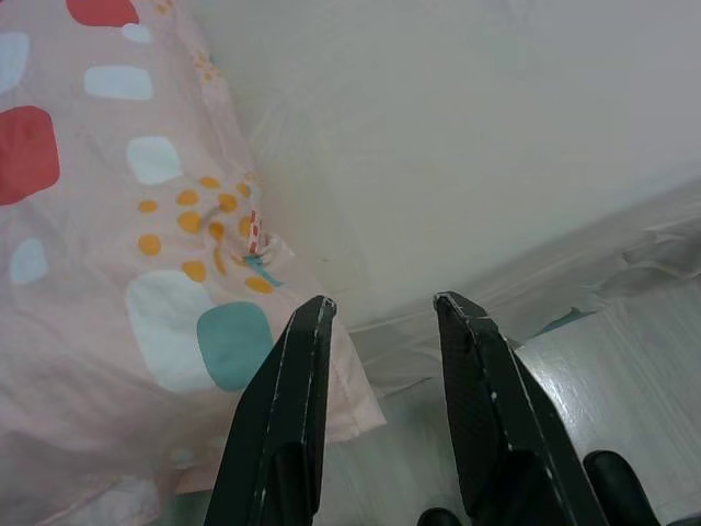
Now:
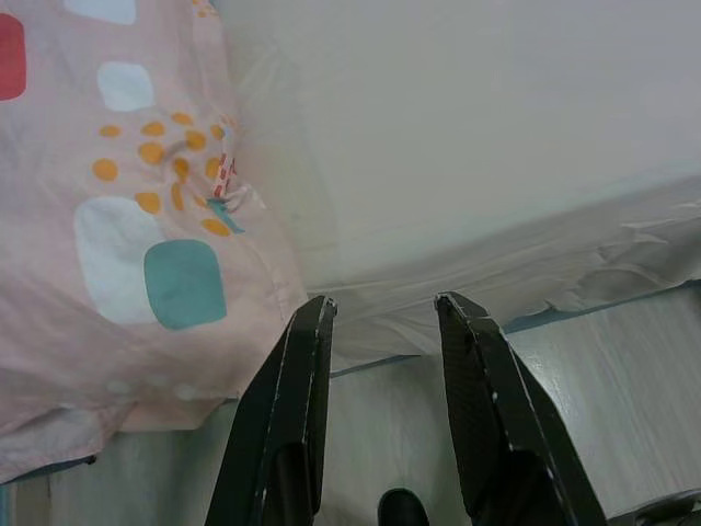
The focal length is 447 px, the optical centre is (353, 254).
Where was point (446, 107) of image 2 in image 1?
[456, 136]
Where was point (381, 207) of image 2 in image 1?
[408, 241]
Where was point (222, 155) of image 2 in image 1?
[252, 212]
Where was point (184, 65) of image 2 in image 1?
[203, 129]
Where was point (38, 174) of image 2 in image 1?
[87, 258]
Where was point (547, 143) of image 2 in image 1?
[559, 159]
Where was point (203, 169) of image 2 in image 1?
[236, 229]
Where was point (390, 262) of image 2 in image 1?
[424, 293]
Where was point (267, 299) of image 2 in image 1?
hidden
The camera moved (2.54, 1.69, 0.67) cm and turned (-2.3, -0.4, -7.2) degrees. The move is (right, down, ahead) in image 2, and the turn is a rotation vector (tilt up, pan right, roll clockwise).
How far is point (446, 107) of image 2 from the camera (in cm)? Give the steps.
In image 1: (456, 136)
Lens distortion: small
With the camera's turn undone = (456, 136) rotated by (2.3, 0.4, 7.2) degrees = (476, 131)
Shift in x = 476 − 446 = 30 px
Pixels from centre = 476 − 353 = 123 px
Depth = (focal length × move right − pixels from centre × move ahead) ÷ shift = (447 × 2.54 − 123 × 0.67) ÷ 30 = (1135.38 − 82.41) ÷ 30 = 1052.97 ÷ 30 = 35.1 cm
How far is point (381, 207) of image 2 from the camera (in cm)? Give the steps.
In image 1: (408, 241)
Lens distortion: small
With the camera's turn undone = (408, 241) rotated by (2.3, 0.4, 7.2) degrees = (414, 230)
Shift in x = 414 − 381 = 33 px
Pixels from centre = 414 − 353 = 61 px
Depth = (focal length × move right − pixels from centre × move ahead) ÷ shift = (447 × 2.54 − 61 × 0.67) ÷ 33 = (1135.38 − 40.87) ÷ 33 = 1094.51 ÷ 33 = 33.2 cm
